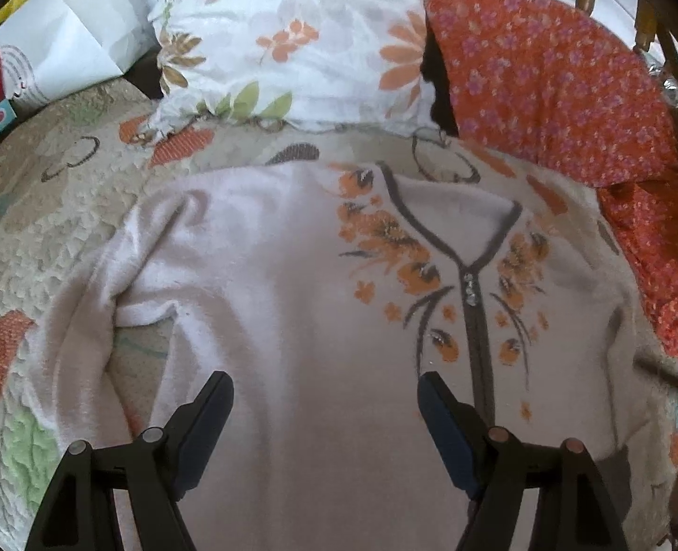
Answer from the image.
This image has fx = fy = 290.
the point at column 409, row 453 camera range (cm): 14.4
d(the point at column 146, row 185, the point at column 409, row 453) (cm): 34.1
the point at column 197, row 188 camera depth (cm): 26.0
the point at column 363, row 64 z-depth (cm): 29.9
the point at column 205, row 135 camera distance (cm): 31.4
